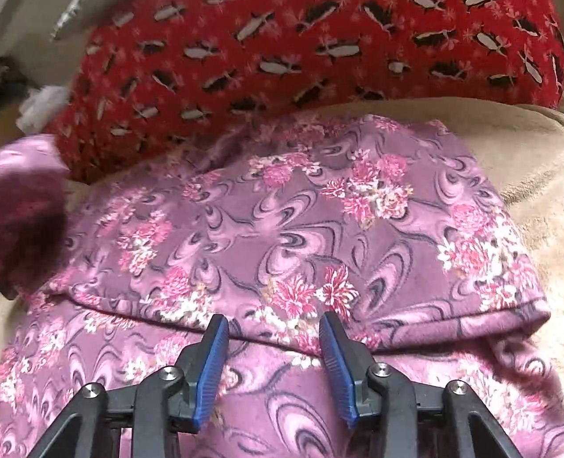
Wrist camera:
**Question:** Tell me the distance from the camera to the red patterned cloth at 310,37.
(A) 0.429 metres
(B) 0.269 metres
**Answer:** (B)

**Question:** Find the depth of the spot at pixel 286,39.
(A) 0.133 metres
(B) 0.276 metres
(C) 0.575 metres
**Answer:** (B)

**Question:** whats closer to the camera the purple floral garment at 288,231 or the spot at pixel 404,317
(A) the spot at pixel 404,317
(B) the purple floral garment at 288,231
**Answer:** (A)

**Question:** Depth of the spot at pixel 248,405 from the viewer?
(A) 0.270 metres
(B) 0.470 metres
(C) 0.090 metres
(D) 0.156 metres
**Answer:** (C)

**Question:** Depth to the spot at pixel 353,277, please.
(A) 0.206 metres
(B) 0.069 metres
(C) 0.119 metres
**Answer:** (C)

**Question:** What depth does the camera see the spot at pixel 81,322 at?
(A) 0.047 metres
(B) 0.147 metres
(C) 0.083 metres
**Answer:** (B)

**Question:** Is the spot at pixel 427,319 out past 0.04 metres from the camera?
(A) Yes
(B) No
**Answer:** (A)

